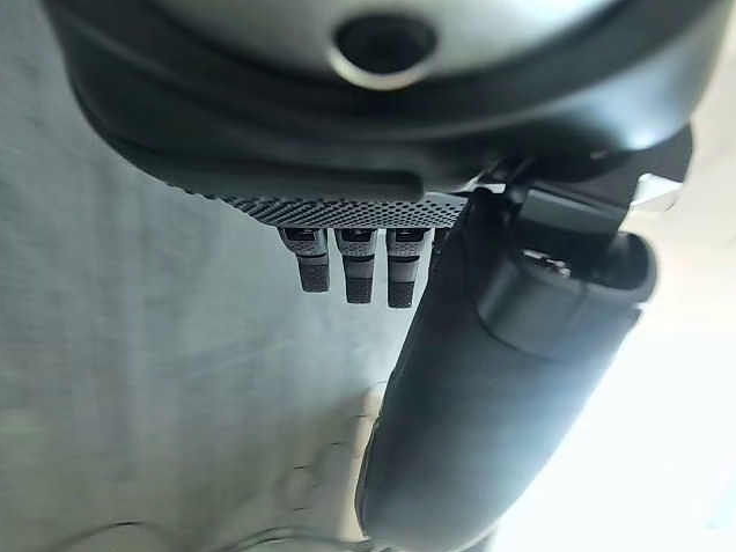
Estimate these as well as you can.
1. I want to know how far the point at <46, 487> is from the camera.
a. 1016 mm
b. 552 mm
b.
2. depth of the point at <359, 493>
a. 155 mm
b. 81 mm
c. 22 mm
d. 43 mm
b.
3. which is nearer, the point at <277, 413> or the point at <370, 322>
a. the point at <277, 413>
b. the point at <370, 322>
a.
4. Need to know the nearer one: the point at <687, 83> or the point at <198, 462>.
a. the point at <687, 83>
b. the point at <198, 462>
a.
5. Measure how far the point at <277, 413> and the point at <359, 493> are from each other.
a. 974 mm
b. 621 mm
a.
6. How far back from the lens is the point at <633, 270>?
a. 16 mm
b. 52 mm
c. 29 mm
b.
